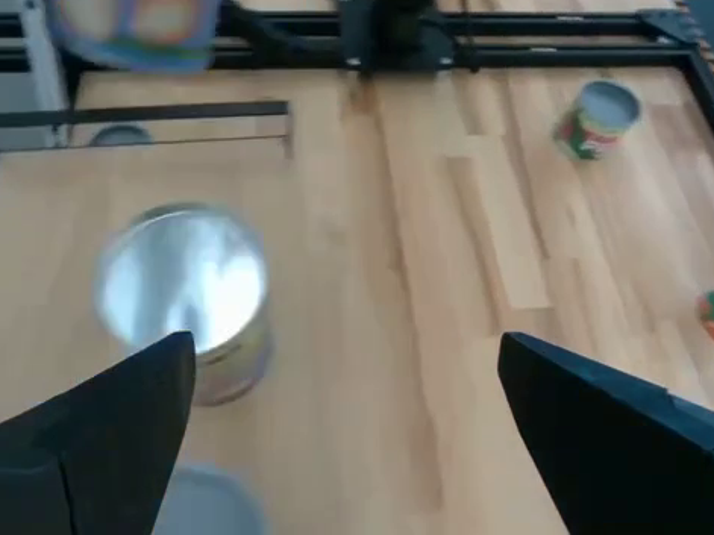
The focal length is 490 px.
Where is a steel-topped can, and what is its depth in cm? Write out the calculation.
Position in the image: (601, 117)
Opposite edges: (576, 99), (617, 140)
Span in pixels = sqrt((617 - 576)^2 + (140 - 99)^2) = 58 px
Real span ≈ 5.9 cm
Distance from the camera = focal length * real span / span in pixels = 490 * 5.9 / 58 = 49.8 cm
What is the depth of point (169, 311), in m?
0.18
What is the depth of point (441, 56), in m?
0.56
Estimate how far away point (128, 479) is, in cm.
7.6
